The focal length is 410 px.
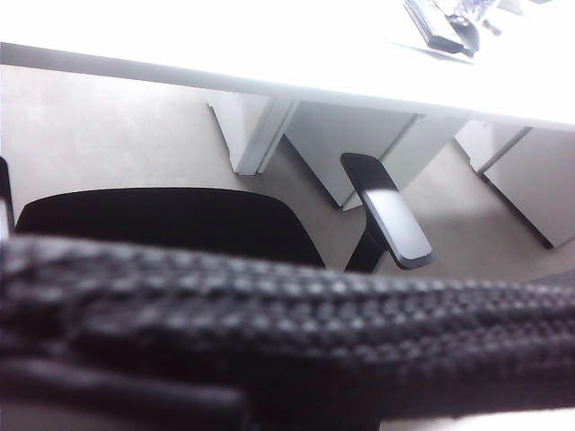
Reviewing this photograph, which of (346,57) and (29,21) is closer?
(29,21)

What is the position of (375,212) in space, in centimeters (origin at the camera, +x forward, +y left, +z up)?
(66.0, -13.0, 0.7)

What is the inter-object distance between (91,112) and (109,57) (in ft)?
3.63

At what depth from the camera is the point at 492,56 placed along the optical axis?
995 mm

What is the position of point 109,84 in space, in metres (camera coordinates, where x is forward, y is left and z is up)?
(1.493, 0.677, 0.480)

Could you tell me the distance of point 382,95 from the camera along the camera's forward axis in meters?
0.61

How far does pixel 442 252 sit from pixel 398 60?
1.19 m

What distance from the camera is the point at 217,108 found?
1601mm

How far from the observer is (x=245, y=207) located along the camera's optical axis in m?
0.77

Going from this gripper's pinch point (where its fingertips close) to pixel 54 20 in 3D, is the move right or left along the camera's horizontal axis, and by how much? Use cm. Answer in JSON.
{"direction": "left", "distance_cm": 22.9}

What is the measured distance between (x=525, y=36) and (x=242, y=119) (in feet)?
3.06

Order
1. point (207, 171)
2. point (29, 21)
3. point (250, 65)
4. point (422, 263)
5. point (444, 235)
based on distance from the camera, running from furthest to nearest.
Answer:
point (444, 235)
point (207, 171)
point (422, 263)
point (250, 65)
point (29, 21)

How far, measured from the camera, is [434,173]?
2102 mm

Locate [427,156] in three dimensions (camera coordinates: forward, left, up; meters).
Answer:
(1.541, -0.498, 0.226)

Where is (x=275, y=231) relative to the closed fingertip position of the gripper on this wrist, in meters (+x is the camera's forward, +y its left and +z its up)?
(0.668, 0.028, 0.010)

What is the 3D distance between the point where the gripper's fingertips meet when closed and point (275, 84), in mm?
472

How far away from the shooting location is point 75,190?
1.19m

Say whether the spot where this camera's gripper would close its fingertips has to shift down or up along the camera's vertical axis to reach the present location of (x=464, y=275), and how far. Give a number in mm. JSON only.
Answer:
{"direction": "down", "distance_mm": 208}

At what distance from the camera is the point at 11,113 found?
1244mm

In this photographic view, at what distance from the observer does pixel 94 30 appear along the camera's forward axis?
0.42 m

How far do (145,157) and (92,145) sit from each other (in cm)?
16.0

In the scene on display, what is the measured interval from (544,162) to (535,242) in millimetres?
414

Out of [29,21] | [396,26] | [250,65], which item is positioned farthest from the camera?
[396,26]

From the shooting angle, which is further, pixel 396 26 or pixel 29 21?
pixel 396 26

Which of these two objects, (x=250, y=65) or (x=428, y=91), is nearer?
(x=250, y=65)

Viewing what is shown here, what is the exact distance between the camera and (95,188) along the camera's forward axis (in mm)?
1220

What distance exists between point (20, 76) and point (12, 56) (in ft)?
3.95
